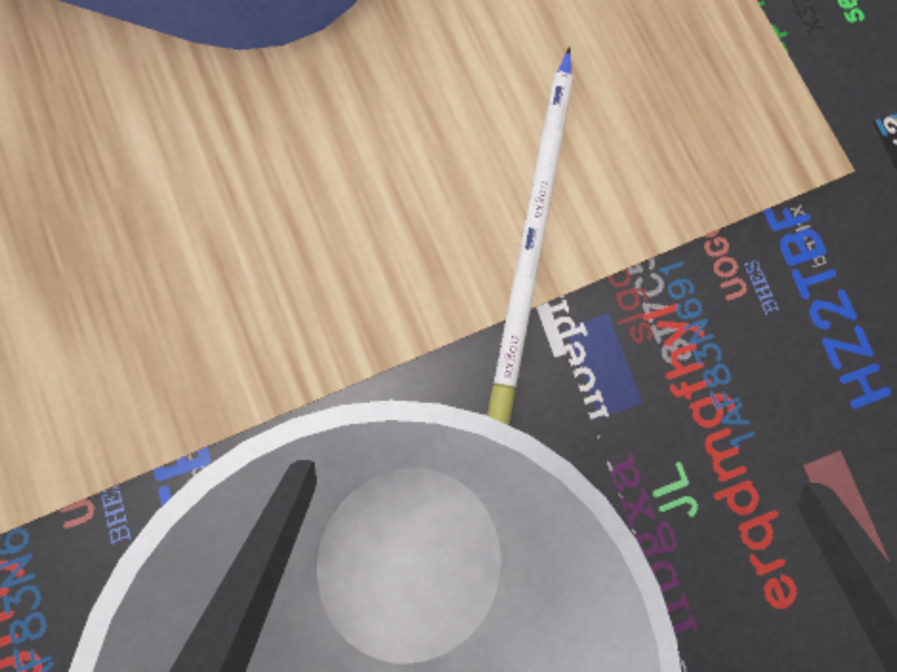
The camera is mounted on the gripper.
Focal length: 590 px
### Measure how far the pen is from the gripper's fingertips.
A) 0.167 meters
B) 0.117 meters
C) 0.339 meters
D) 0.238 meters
B)

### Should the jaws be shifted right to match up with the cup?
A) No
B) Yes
A)

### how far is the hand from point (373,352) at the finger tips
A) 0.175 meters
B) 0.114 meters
B)

